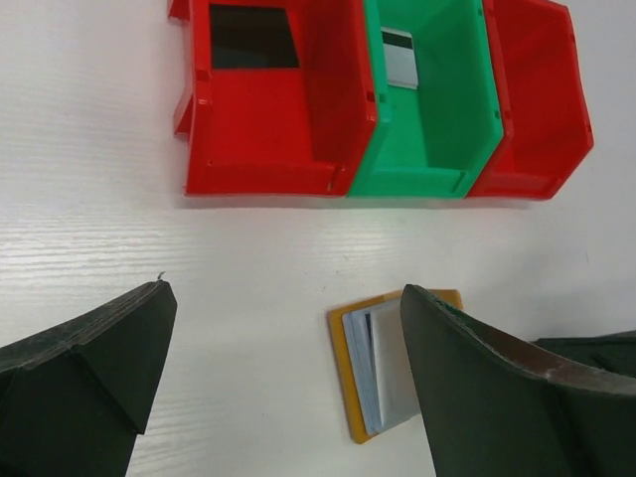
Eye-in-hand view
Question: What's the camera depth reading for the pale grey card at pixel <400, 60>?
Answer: 0.402 metres

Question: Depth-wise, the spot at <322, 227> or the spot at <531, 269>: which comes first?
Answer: The spot at <322, 227>

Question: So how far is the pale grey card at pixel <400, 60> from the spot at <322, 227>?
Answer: 0.180 metres

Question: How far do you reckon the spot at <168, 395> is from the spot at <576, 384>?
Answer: 0.261 metres

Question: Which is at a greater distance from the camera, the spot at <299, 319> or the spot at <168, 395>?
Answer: The spot at <299, 319>

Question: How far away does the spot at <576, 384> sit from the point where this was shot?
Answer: 0.065 metres

